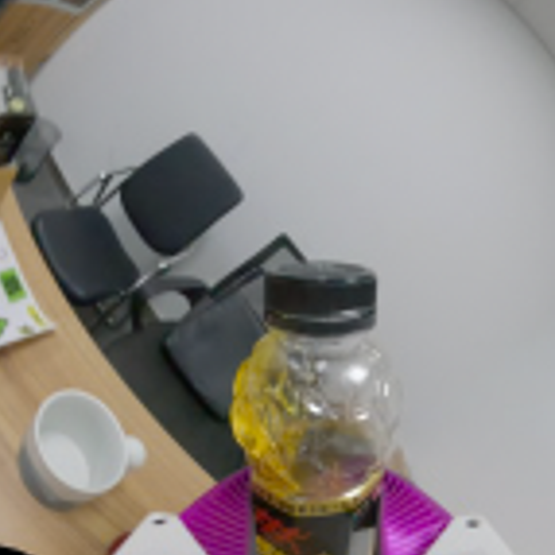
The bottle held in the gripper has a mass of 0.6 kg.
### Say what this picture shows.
A clear bottle with a black cap and some yellow contents is between magenta gripper pads, with a table, a mug and dark chairs behind it.

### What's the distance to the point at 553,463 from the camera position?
68.8 centimeters.

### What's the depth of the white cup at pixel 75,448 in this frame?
25.3 centimeters.

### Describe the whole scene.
The view is tilted, showing an indoor room with a plain pale wall and dark chairs beside a light wood table. A white mug and a printed sheet are on the table. In the foreground, a transparent bottle with a dark label sits between magenta gripper pads.

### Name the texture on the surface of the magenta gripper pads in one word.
Ridged

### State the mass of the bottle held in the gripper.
0.6 kg

